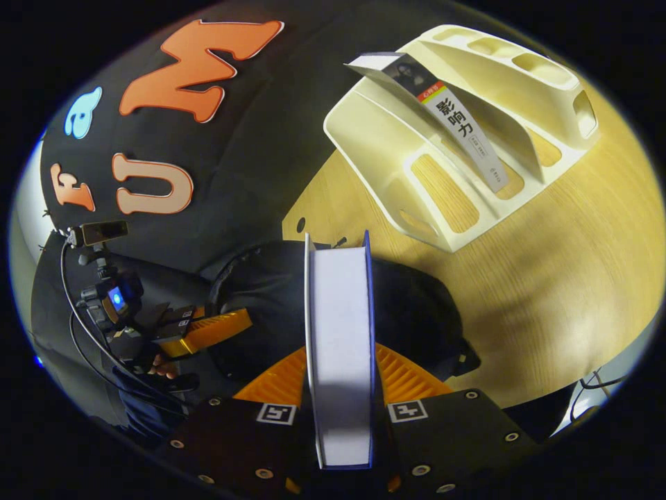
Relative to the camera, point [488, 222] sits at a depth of 9.3 inches.
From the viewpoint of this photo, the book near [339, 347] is 4.1 inches away.
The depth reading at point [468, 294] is 9.6 inches.
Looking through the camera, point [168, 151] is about 16.5 inches away.
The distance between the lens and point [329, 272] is 4.6 inches.
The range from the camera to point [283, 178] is 26.4 inches.
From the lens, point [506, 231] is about 8.5 inches away.
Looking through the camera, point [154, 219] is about 24.0 inches away.
